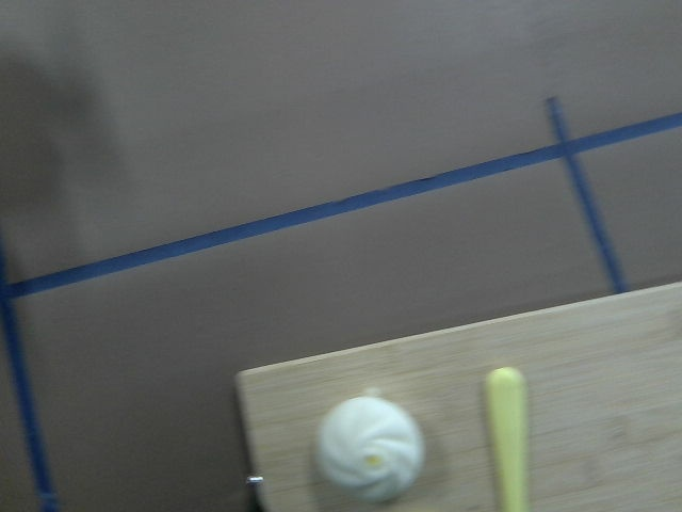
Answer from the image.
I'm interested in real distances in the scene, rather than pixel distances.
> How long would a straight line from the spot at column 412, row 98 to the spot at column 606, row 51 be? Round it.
0.15 m
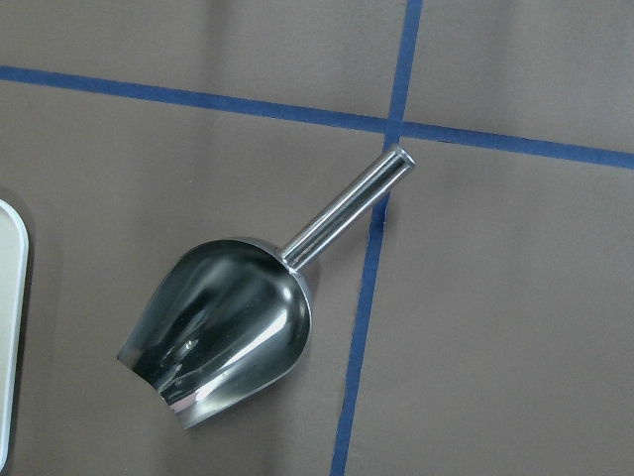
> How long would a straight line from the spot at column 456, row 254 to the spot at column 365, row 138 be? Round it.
0.10 m
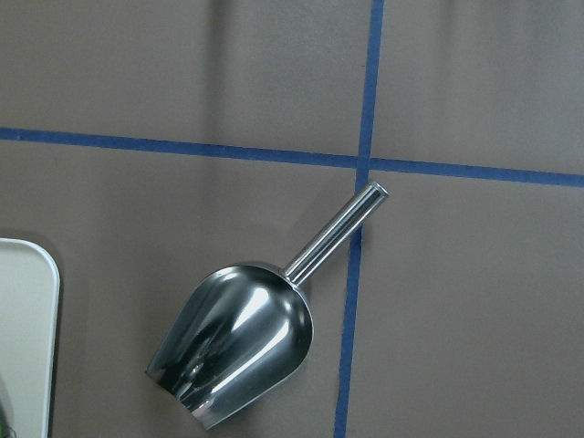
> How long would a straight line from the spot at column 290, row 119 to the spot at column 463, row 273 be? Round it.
0.19 m
